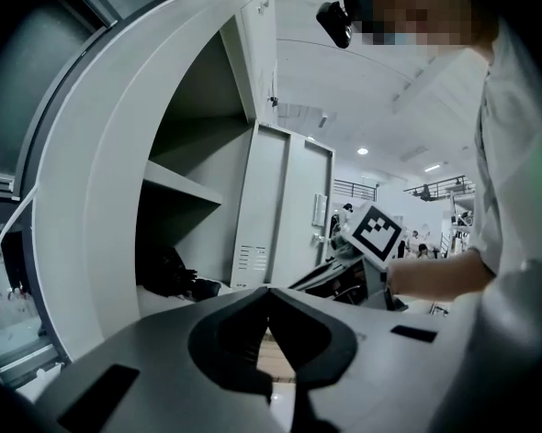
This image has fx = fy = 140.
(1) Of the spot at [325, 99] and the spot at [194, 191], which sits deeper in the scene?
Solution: The spot at [325, 99] is further.
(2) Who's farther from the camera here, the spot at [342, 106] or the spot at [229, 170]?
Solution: The more distant is the spot at [342, 106].
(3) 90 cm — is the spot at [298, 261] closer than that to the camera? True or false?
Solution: true
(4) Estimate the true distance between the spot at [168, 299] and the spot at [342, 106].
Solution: Close to 233.7 cm.
